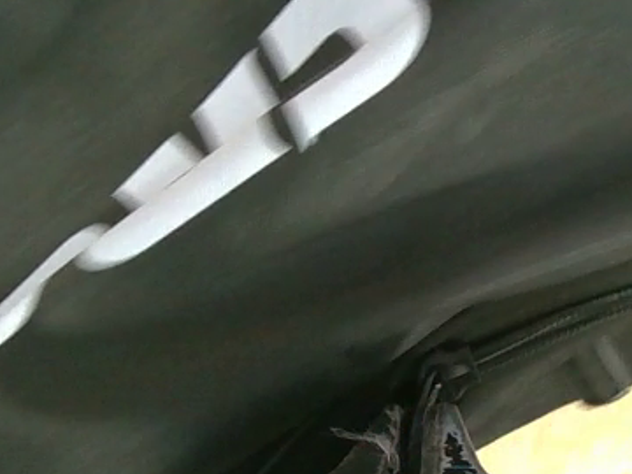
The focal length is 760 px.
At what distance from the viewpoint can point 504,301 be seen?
0.573ft

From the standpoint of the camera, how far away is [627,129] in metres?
0.162

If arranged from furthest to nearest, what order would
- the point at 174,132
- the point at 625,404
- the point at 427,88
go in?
the point at 625,404 > the point at 174,132 > the point at 427,88

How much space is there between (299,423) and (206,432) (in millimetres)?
23

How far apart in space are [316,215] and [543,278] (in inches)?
2.13

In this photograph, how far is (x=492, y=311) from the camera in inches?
6.95

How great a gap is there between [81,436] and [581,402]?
8.43 inches

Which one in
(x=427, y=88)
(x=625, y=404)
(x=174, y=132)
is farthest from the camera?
(x=625, y=404)

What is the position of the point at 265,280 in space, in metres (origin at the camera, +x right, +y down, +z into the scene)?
(-0.011, 0.010, 0.181)

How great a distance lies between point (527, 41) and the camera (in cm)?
16.1

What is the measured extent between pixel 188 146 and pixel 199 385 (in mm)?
58

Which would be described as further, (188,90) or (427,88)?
(188,90)

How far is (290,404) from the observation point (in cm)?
19.2

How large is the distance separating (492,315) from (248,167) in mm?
66

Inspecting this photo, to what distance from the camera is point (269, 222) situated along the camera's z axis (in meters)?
0.177

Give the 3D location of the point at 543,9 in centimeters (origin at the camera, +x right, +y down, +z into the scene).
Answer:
(4.9, -4.9, 16.0)

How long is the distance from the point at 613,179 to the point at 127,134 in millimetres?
116

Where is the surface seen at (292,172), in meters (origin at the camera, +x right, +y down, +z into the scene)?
(-0.004, -0.014, 0.173)

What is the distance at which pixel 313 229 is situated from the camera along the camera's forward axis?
0.574 feet

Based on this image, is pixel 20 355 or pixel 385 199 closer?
pixel 385 199

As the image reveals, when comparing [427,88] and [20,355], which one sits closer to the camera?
[427,88]

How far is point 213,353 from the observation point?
0.618 ft

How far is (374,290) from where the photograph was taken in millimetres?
176
